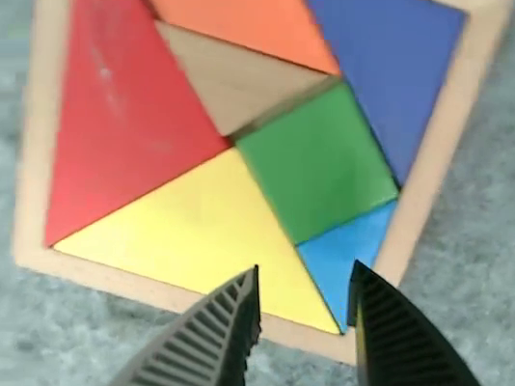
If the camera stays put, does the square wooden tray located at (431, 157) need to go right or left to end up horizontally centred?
left
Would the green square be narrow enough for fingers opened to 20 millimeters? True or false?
false
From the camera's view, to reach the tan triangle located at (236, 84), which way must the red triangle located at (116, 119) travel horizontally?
right
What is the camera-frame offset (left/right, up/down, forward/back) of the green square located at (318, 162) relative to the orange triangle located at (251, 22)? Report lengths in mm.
right 18, down 34 and forward 10
